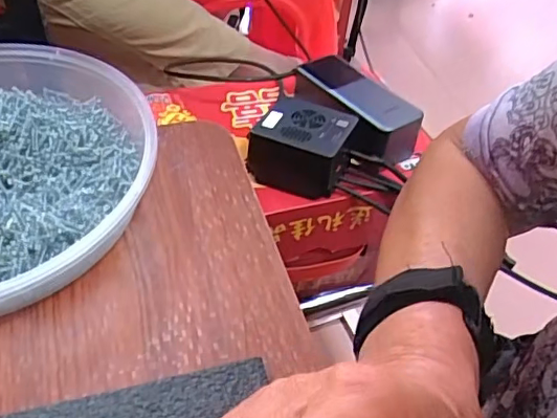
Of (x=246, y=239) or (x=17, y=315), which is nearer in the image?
(x=17, y=315)

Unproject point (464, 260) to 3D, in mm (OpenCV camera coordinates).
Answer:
(92, 26, 289)

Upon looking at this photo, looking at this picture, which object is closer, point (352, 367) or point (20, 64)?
point (352, 367)

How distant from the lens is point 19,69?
0.439 metres

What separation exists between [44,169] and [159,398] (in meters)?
0.181

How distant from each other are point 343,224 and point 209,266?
19.7 cm

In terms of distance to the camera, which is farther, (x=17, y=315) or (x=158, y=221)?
(x=158, y=221)

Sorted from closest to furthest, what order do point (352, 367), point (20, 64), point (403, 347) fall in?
point (352, 367)
point (403, 347)
point (20, 64)

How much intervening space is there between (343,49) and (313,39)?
0.484 m

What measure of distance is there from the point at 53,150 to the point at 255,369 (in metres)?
0.206

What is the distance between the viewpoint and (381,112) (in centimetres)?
52.2

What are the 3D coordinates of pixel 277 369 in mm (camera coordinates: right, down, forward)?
(0, 85, 307)

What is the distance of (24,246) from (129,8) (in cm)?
46.3

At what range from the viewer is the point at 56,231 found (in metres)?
0.325

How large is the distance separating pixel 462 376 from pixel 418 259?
0.075 metres

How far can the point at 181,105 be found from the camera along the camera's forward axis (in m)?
0.583

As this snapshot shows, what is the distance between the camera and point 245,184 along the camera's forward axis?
0.404 m

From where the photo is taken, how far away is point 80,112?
1.403ft

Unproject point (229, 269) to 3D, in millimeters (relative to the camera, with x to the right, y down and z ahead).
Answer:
(-30, 38, 361)

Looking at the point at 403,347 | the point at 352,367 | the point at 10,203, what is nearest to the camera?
the point at 352,367

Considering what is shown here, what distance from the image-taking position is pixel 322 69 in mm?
566

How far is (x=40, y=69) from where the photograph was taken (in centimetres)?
43.8

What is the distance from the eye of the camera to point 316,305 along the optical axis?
61.4 cm
